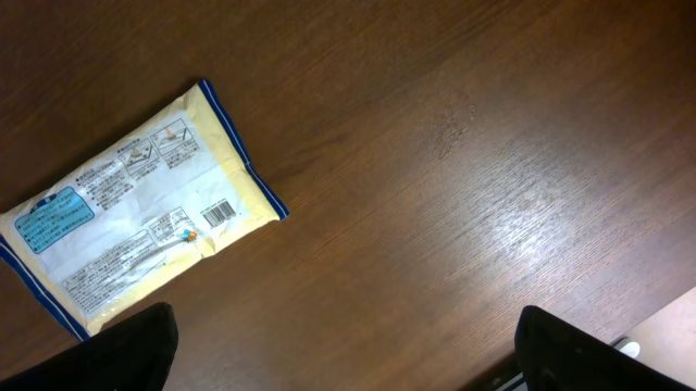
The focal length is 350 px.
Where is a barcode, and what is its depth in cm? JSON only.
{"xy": [215, 215], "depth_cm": 31.0}
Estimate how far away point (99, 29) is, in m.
0.299
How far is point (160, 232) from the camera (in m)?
0.308
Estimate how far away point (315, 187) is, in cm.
34.1
